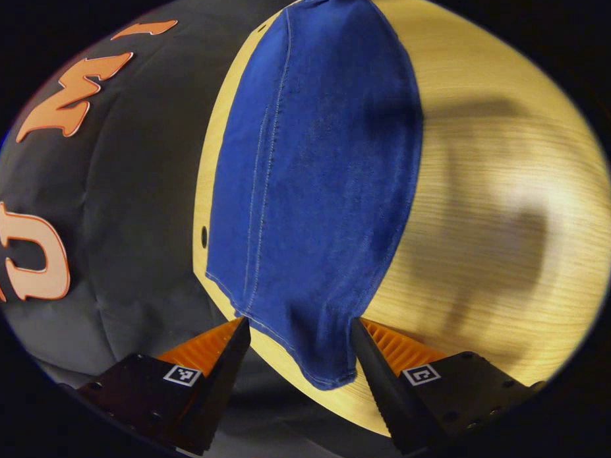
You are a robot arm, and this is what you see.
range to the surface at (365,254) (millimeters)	139
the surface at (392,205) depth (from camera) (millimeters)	126
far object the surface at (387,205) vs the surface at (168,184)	surface at (168,184)
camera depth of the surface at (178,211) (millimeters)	502
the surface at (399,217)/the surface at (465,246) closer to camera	surface at (465,246)
